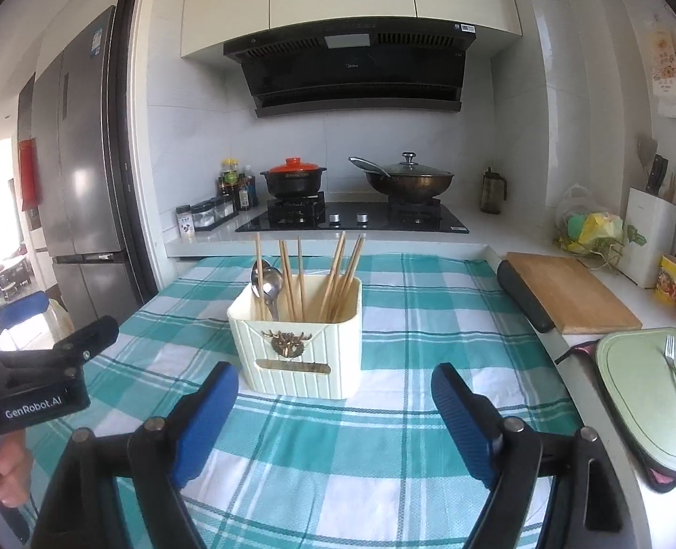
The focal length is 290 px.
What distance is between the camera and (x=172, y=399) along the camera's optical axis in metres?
0.34

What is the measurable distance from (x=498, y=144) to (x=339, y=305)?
1.12m

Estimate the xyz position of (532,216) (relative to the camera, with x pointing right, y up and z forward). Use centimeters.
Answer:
(65.7, 20.2, 80.4)

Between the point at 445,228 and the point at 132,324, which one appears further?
the point at 445,228

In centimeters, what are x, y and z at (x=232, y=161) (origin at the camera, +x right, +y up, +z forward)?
(-48.5, 52.8, 121.0)

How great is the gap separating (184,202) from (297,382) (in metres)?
0.91

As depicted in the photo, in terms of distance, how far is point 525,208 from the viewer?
84.8 cm

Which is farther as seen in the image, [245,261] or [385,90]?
[385,90]

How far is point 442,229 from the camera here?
2.719ft

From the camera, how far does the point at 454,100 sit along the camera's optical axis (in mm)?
968

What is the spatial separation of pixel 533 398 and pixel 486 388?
7.6 cm

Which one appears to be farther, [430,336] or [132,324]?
[132,324]

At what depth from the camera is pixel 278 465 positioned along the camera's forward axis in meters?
0.26

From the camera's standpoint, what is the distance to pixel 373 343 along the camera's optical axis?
46.2 centimetres

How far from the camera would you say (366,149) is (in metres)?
1.20

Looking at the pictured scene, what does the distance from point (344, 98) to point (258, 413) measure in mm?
1154

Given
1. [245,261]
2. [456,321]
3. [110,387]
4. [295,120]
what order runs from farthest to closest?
[295,120] → [245,261] → [456,321] → [110,387]

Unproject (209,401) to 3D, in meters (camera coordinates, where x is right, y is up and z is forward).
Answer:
(-0.047, -0.046, 0.090)

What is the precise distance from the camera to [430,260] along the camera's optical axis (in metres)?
0.74

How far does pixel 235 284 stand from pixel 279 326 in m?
0.42

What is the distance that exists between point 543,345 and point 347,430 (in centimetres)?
36.5

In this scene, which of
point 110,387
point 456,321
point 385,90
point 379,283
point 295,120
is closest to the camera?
point 110,387

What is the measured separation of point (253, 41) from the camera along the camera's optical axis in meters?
0.74
